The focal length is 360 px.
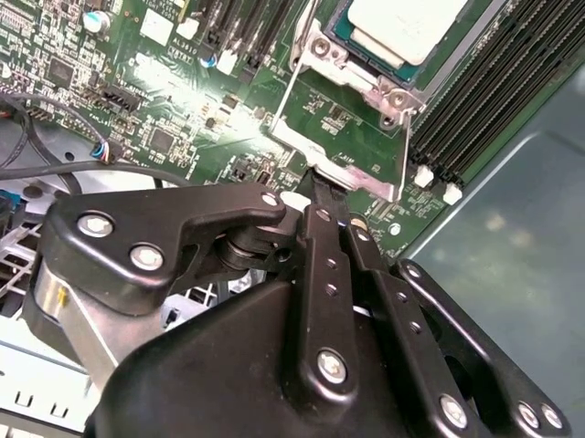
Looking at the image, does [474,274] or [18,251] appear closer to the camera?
[474,274]

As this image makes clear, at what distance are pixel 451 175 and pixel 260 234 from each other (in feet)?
0.419

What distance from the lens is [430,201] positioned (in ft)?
0.711

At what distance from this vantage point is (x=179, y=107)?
7.54 inches

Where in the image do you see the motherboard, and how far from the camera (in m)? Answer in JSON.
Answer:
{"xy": [175, 109], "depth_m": 0.193}

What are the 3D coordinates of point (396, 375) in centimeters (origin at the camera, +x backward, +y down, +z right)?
(-7.5, 3.3, 2.2)

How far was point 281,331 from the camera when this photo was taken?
0.074m

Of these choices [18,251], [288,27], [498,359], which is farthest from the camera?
[18,251]

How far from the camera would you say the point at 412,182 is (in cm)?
21.1

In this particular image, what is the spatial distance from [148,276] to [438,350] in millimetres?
63

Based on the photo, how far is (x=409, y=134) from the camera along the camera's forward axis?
0.195 m

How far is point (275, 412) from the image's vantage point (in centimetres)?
5.7

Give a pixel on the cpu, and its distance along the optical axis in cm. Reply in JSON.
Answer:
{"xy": [407, 22], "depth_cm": 16.0}

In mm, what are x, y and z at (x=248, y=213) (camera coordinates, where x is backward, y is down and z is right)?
(-103, -1, -12)

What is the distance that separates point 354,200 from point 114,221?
0.534 feet

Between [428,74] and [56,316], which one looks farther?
[428,74]

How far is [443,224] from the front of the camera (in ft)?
0.711

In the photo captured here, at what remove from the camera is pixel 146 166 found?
0.203 metres

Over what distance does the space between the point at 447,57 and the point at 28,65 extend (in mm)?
209
